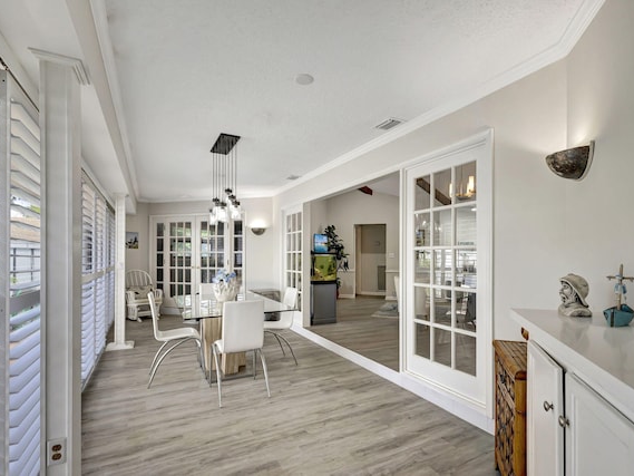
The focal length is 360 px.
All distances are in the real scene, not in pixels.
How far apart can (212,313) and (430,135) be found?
2640mm

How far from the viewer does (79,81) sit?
1.63 m

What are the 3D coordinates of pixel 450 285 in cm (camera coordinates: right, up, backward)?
(112, -40, -293)

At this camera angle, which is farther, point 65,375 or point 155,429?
point 155,429

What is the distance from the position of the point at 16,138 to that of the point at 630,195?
252 centimetres

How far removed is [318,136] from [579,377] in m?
3.15

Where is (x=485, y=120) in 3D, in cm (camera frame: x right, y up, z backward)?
(123, 85, -255)

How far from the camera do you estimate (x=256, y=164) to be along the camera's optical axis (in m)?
4.83

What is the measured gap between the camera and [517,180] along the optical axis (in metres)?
2.33

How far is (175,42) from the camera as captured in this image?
201 centimetres

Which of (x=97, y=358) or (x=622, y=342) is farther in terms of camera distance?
(x=97, y=358)

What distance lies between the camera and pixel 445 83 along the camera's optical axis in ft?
8.19

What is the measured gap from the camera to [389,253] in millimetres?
9953

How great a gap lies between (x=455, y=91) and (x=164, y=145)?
303 centimetres

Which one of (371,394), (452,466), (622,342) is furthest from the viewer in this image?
(371,394)

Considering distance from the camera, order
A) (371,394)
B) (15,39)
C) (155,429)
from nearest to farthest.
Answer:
(15,39) < (155,429) < (371,394)

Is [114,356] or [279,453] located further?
[114,356]

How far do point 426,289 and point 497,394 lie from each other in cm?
120

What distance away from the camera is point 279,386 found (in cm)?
355

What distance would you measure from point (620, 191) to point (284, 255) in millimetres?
5711

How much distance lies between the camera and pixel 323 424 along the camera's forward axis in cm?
277

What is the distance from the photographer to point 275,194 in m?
7.19

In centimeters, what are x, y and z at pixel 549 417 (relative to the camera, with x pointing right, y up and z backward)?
(81, -62, -121)
